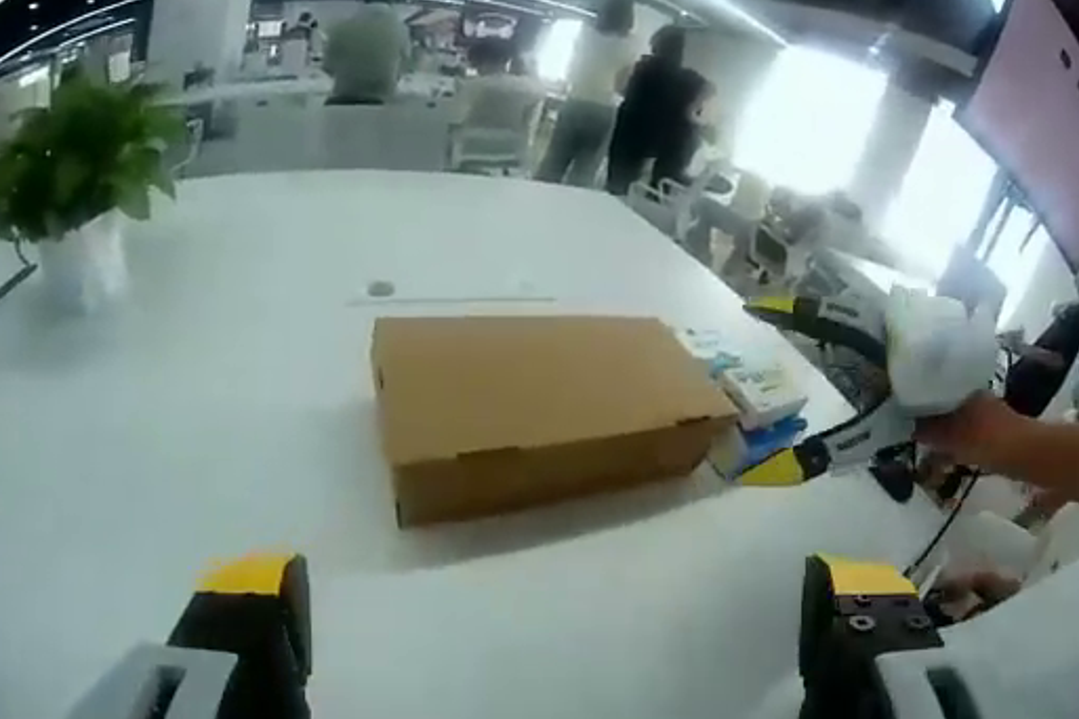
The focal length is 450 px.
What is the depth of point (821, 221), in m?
2.151
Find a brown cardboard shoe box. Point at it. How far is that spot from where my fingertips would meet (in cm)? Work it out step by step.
Where the fingertips would meet: pixel (538, 542), depth ~ 12.4 cm
Brown cardboard shoe box: pixel (507, 415), depth ~ 30.8 cm
Ahead = object depth - fingertip depth = 30.8 - 12.4 = 18.4 cm
Right of the fingertips ~ -2.4 cm
Down from the fingertips ~ -2.0 cm
Distance = sqrt(ahead**2 + right**2 + down**2) = sqrt(18.4**2 + (-2.4)**2 + (-2.0)**2) = 18.7 cm
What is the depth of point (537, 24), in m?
2.536
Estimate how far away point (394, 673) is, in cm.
22.8
